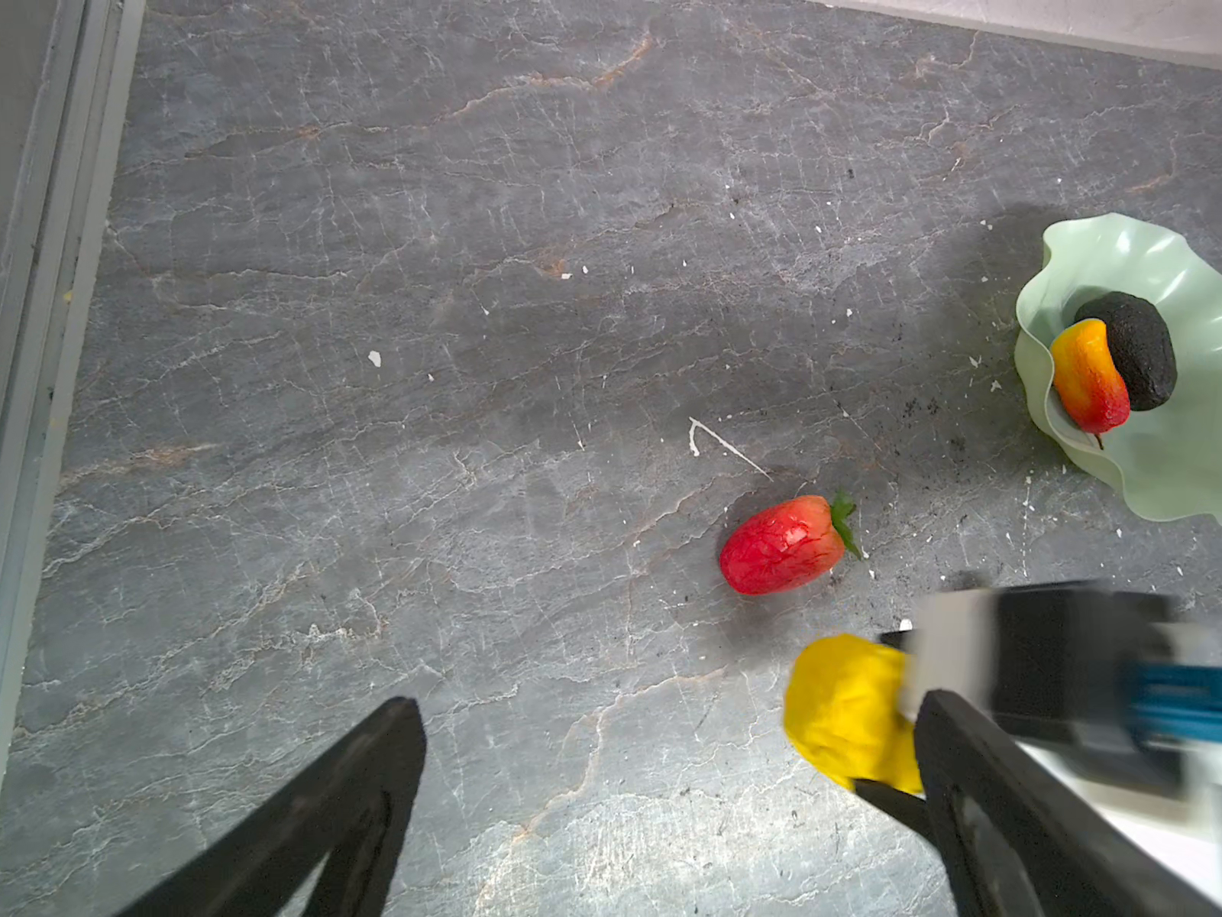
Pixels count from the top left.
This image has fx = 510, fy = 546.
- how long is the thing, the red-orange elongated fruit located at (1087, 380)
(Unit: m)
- roughly 0.077 metres
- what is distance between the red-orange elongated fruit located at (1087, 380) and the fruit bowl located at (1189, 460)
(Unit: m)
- roughly 0.110 metres
